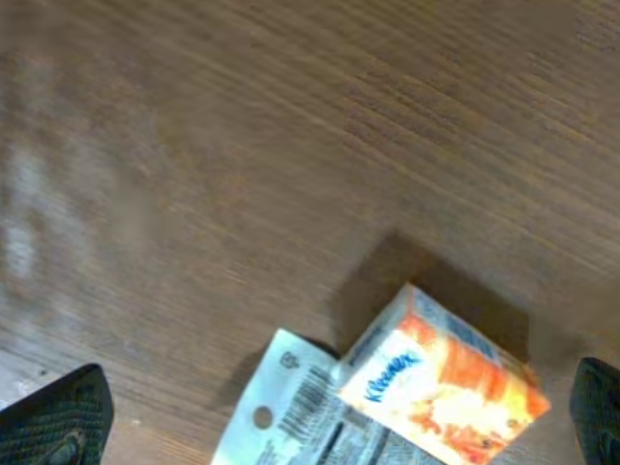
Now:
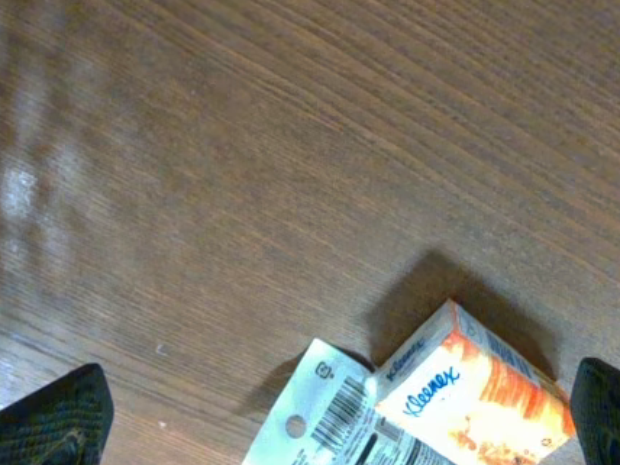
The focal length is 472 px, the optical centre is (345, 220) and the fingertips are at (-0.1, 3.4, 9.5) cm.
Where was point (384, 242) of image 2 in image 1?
[340, 228]
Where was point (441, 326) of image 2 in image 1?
[397, 310]
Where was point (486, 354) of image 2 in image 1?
[442, 335]
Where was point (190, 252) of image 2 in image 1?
[149, 247]
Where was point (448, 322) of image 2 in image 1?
[403, 305]
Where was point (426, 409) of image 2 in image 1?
[386, 393]
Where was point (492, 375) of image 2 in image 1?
[450, 357]
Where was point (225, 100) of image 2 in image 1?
[170, 92]
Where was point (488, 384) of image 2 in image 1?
[447, 366]
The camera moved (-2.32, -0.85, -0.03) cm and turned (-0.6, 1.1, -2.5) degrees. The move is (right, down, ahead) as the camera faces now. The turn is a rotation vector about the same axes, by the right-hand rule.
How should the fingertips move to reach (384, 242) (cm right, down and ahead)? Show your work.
Match in image 1: (340, 228)
Lens distortion: small
Corrected for the turn = (340, 228) rotated by (0.6, -1.1, 2.5) degrees = (331, 223)
Parallax in x = 331 - 384 = -53 px
Pixels from centre = 331 - 345 = -14 px
Depth = (focal length · move right - pixels from centre · move ahead) / parallax = (472 · (-2.32) - (-14) · (-0.03)) / (-53) = (-1095.04 - 0.42) / (-53) = -1095.46 / (-53) = 20.7 cm
Right of the camera = (x - centre x) · depth / focal length = (384 - 345) · 20.7 / 472 = 1.7 cm
Down from the camera = (y - centre y) · depth / focal length = (242 - 220) · 20.7 / 472 = 1.0 cm
Offset = (right, down, depth) - fingertips = (1.7, 1.0, 20.7) - (-0.1, 3.4, 9.5) = (1.8, -2.4, 11.2) cm
Is that point where the fingertips would close? no
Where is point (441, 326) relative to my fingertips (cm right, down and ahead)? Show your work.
Match in image 1: (397, 310)
Lens distortion: small
Corrected for the turn = (397, 310) rotated by (0.6, -1.1, 2.5) degrees = (384, 307)
Parallax in x = 384 - 441 = -57 px
Pixels from centre = 384 - 345 = 39 px
Depth = (focal length · move right - pixels from centre · move ahead) / parallax = (472 · (-2.32) - 39 · (-0.03)) / (-57) = (-1095.04 - (-1.17)) / (-57) = -1093.87 / (-57) = 19.2 cm
Right of the camera = (x - centre x) · depth / focal length = (441 - 345) · 19.2 / 472 = 3.9 cm
Down from the camera = (y - centre y) · depth / focal length = (326 - 220) · 19.2 / 472 = 4.3 cm
Offset = (right, down, depth) - fingertips = (3.9, 4.3, 19.2) - (-0.1, 3.4, 9.5) = (4.0, 0.9, 9.7) cm
Is that point where the fingertips would close? no
